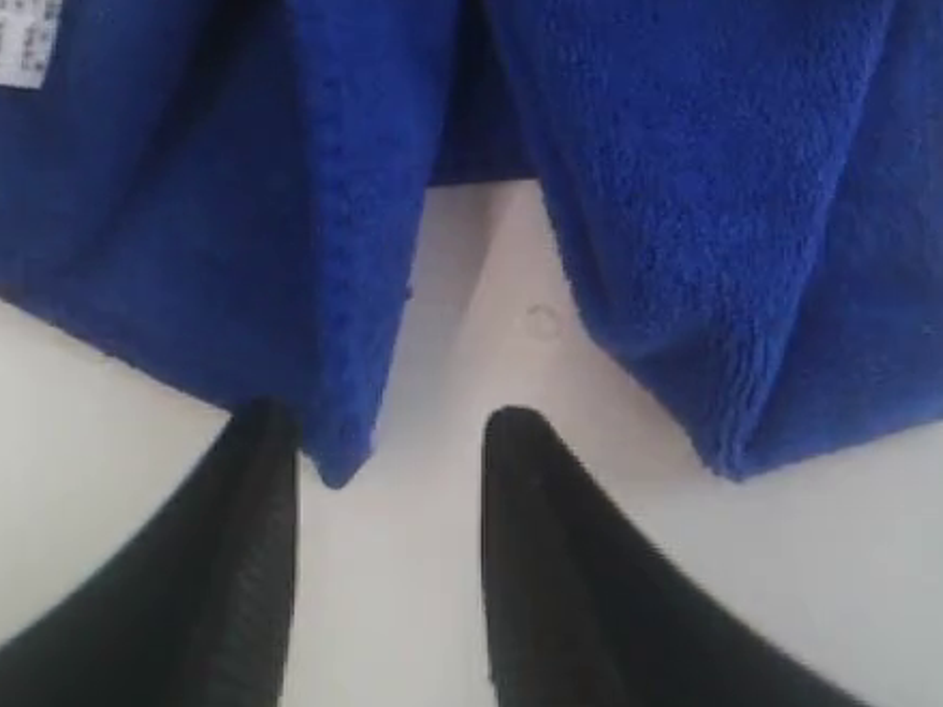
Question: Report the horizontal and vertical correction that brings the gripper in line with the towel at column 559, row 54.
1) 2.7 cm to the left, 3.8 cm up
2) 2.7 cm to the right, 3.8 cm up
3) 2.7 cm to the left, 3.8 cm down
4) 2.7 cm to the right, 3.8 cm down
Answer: 2

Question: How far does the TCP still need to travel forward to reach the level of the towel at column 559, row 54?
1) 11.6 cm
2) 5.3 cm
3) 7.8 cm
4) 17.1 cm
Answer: 2

